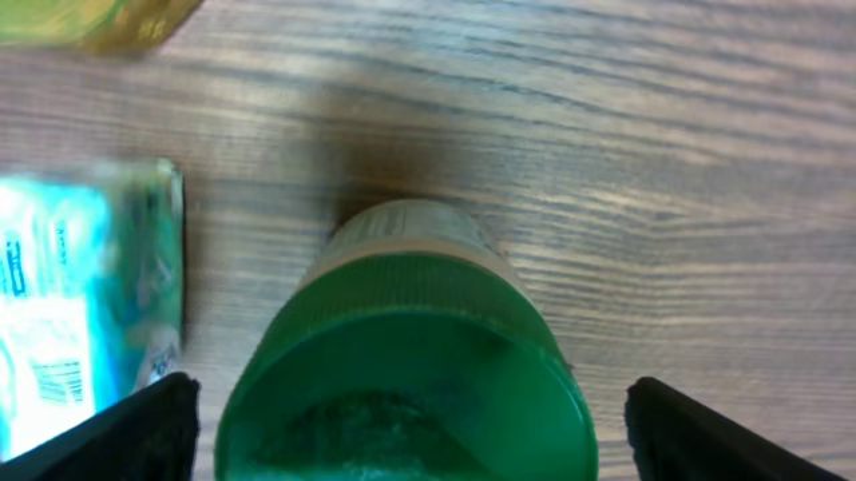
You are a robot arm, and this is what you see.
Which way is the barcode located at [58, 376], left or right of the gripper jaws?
Left
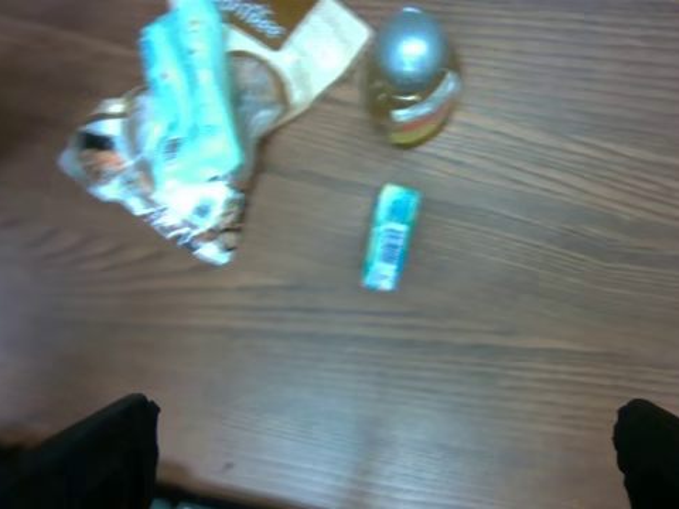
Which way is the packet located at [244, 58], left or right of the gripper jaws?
Left
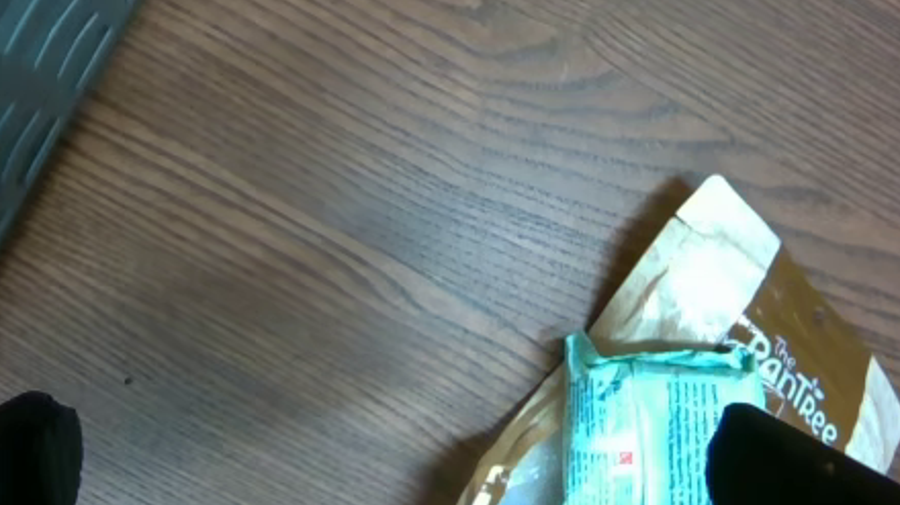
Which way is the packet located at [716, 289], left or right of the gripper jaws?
Right
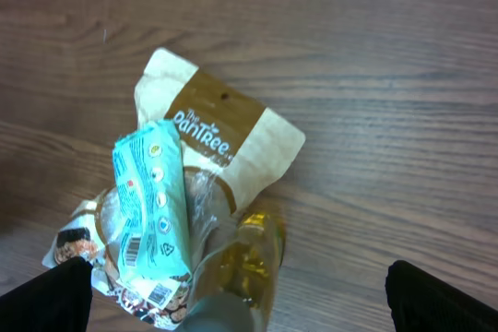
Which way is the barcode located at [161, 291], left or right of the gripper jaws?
Left
